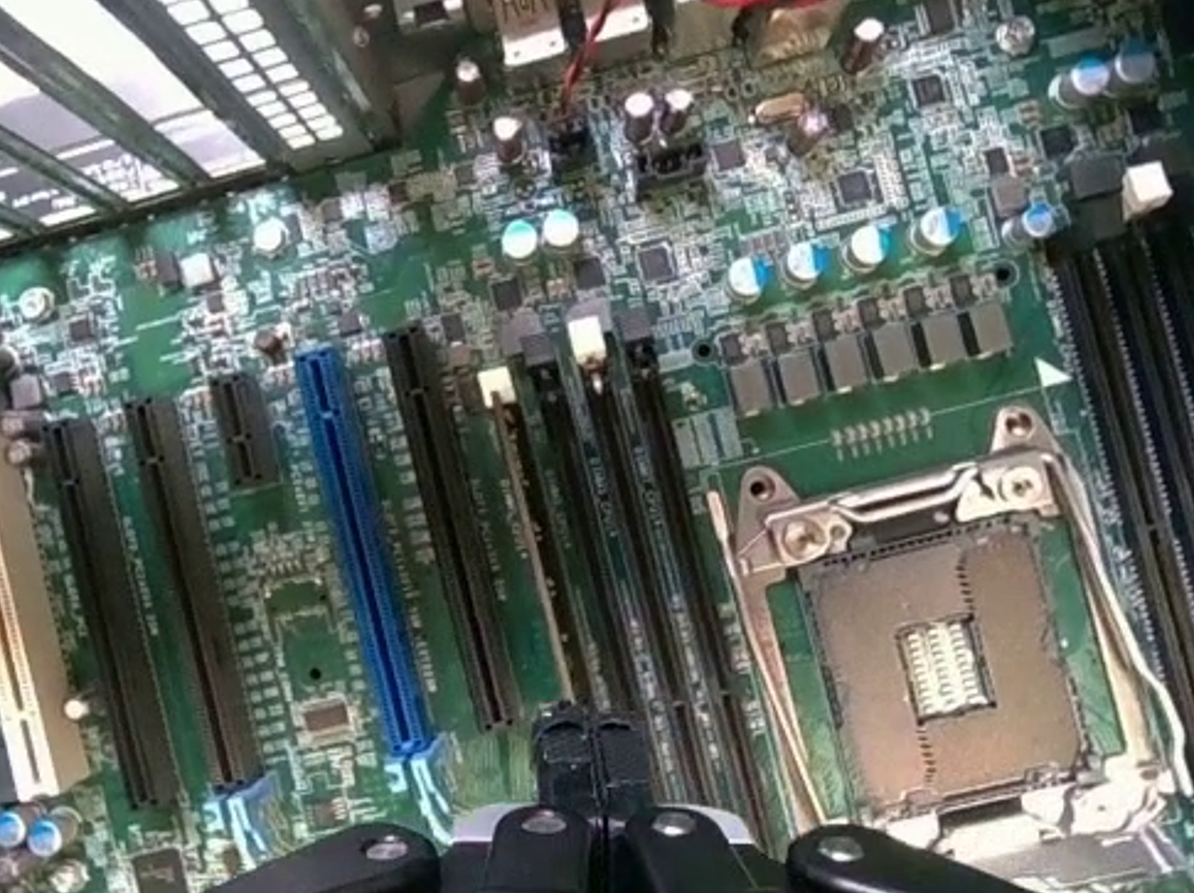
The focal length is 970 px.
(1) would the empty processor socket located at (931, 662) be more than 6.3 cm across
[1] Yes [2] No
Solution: 2
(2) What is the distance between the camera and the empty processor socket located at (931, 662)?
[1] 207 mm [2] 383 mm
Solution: 1
